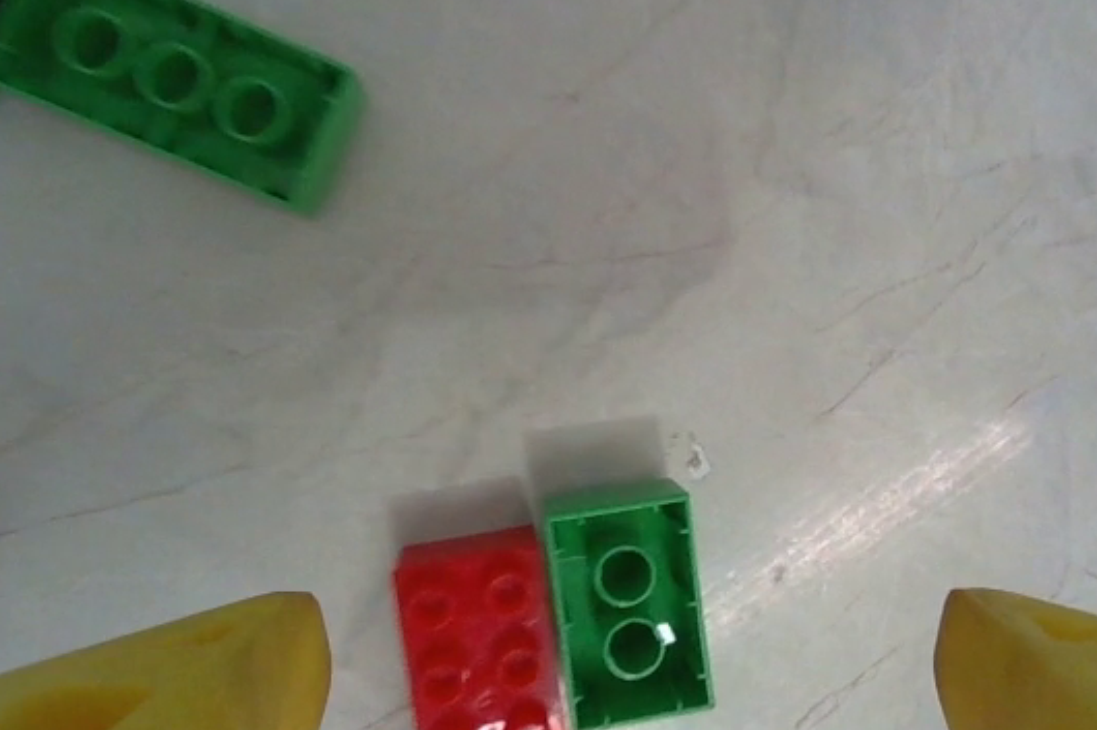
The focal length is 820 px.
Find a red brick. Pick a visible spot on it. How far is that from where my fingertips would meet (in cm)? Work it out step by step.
Where the fingertips would meet: at (630, 636), depth ≈ 9.3 cm
Red brick: at (485, 679), depth ≈ 17.1 cm
Ahead = object depth - fingertip depth = 17.1 - 9.3 = 7.8 cm
Right of the fingertips ≈ -3.0 cm
Down from the fingertips ≈ 3.9 cm
Distance = √(ahead² + right² + down²) = √(7.8² + (-3.0)² + 3.9²) = 9.2 cm
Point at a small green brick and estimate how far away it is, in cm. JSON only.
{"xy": [628, 602], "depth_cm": 17.3}
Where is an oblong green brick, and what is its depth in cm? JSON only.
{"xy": [176, 73], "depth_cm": 16.2}
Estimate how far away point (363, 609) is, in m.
0.187
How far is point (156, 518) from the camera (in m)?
0.180
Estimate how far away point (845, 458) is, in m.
0.204
